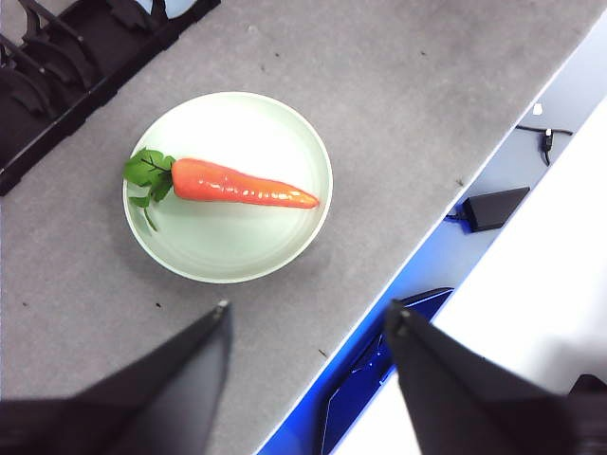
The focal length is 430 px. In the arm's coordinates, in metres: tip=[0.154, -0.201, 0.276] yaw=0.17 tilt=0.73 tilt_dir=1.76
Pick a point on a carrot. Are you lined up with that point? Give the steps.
Carrot: at (196, 179)
Where the gripper would land, going straight down: (317, 367)
Gap right in the picture ≈ -0.111 m
Gap up in the picture ≈ 0.165 m
Picture right, in the arm's axes = (cos(yaw), sin(yaw)) = (cos(0.17), sin(0.17)) = (0.986, 0.169)
Picture up, in the arm's axes = (-sin(yaw), cos(yaw)) = (-0.169, 0.986)
Move = gap right × picture right + gap up × picture up = -0.111 × (0.986, 0.169) + 0.165 × (-0.169, 0.986) = (-0.137, 0.144) m
Goal = tip + move = (0.154, -0.201) + (-0.137, 0.144) = (0.017, -0.057) m
Length of the move = √((-0.137)² + 0.144²) = 0.199 m
Lined up (within 0.02 m)? 0.199 ≥ 0.02, so no
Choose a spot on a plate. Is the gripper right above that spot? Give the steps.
Plate: at (211, 242)
Where the gripper would land, going straight down: (317, 367)
Gap right in the picture ≈ -0.101 m
Gap up in the picture ≈ 0.116 m
Picture right, in the arm's axes = (cos(yaw), sin(yaw)) = (cos(0.17), sin(0.17)) = (0.986, 0.169)
Picture up, in the arm's axes = (-sin(yaw), cos(yaw)) = (-0.169, 0.986)
Move = gap right × picture right + gap up × picture up = -0.101 × (0.986, 0.169) + 0.116 × (-0.169, 0.986) = (-0.119, 0.097) m
Goal = tip + move = (0.154, -0.201) + (-0.119, 0.097) = (0.035, -0.104) m
Length of the move = √((-0.119)² + 0.097²) = 0.154 m
Lined up (within 0.02 m)? 0.154 ≥ 0.02, so no
